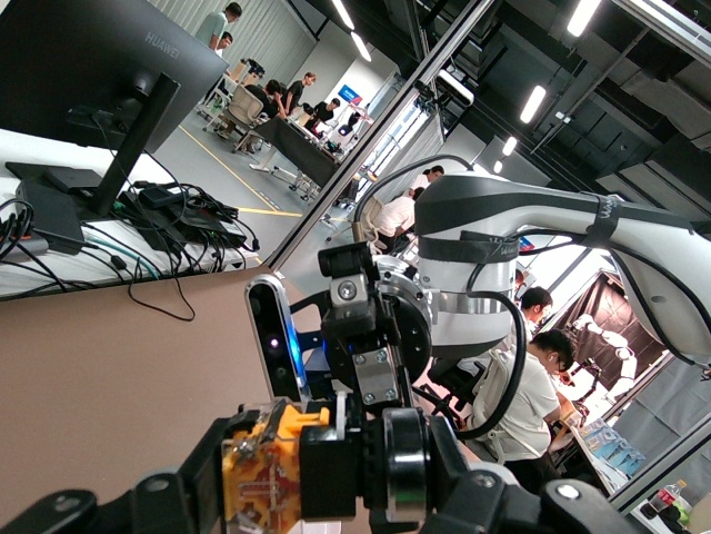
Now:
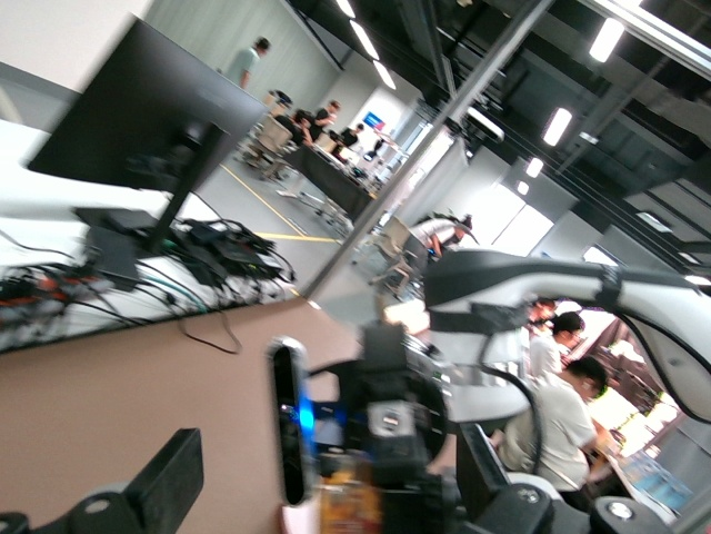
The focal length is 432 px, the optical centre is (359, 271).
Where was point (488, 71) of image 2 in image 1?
[459, 35]
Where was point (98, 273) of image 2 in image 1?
[31, 231]
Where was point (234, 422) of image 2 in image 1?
[184, 390]
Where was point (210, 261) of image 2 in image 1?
[165, 226]
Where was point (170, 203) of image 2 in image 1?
[115, 159]
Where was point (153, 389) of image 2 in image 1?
[93, 355]
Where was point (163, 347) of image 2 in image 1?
[107, 312]
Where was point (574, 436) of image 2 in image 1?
[539, 408]
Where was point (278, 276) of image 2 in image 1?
[241, 244]
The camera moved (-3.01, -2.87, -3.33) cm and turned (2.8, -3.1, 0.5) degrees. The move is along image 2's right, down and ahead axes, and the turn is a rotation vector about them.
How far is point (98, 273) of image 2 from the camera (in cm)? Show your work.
Same point in image 1: (31, 231)
Lens distortion: small
Without the rotation = (31, 231) rotated by (-2.8, 3.1, -0.5) degrees = (67, 256)
Parallax in x = 67 - 98 = -31 px
Pixels from centre = 67 - 359 = -292 px
Depth = (focal length * move right - pixels from centre * move ahead) / parallax = (432 * (-3.01) - (-292) * (-3.33)) / (-31) = (-1300.32 - 972.36) / (-31) = -2272.68 / (-31) = 73.3 cm
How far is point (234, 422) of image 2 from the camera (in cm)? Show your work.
Same point in image 1: (184, 390)
Lens distortion: small
Without the rotation = (184, 390) rotated by (-2.8, 3.1, -0.5) degrees = (209, 412)
Parallax in x = 209 - 234 = -25 px
Pixels from centre = 209 - 359 = -150 px
Depth = (focal length * move right - pixels from centre * move ahead) / parallax = (432 * (-3.01) - (-150) * (-3.33)) / (-25) = (-1300.32 - 499.5) / (-25) = -1799.82 / (-25) = 72.0 cm
